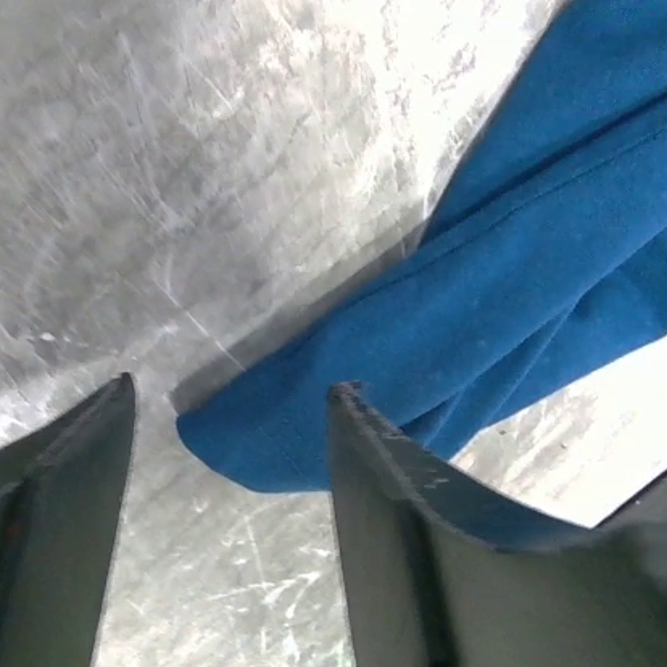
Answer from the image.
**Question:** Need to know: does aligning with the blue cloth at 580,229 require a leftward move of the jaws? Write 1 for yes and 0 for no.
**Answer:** 0

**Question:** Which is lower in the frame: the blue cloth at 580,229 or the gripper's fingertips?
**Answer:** the gripper's fingertips

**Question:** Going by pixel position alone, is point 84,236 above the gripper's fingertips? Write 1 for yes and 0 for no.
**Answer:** 1

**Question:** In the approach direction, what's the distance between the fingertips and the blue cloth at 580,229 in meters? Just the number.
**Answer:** 0.047

